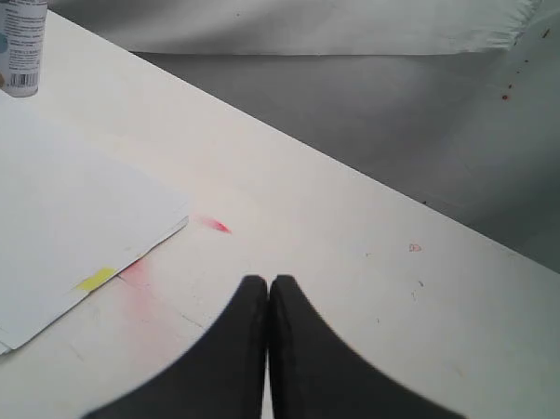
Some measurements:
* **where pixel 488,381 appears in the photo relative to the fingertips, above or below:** Below.
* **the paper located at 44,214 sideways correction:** 7 inches to the left.
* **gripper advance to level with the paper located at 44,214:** 10 inches.
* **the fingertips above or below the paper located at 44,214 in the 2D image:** Below.
